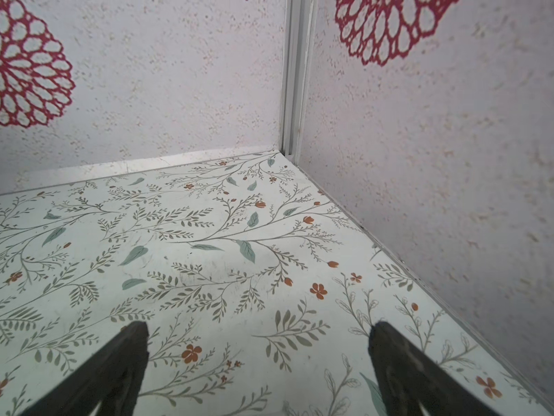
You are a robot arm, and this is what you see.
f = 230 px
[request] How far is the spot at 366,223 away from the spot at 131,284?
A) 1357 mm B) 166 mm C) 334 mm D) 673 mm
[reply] C
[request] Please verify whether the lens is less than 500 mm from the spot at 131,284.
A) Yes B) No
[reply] A
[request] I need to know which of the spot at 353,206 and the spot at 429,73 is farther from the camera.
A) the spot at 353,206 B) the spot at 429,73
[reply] A
